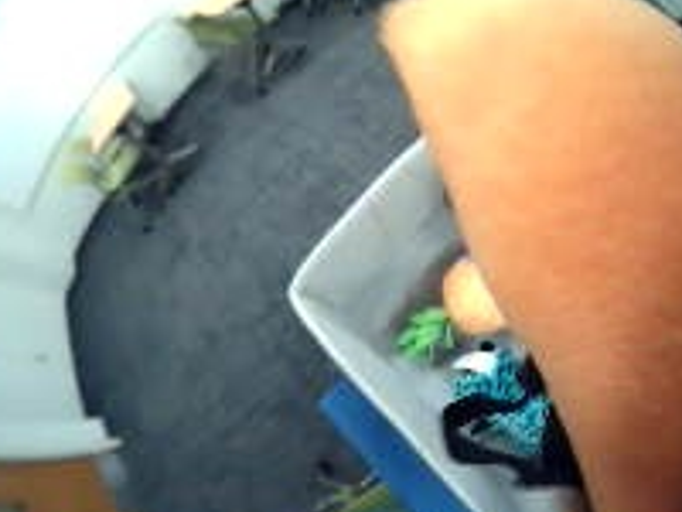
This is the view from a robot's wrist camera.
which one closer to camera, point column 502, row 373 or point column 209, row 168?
point column 502, row 373
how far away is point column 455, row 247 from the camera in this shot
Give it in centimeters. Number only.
37.9
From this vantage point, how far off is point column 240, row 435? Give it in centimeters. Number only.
115.0
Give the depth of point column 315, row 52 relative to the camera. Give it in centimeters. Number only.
186.4
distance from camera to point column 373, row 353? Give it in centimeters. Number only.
34.9
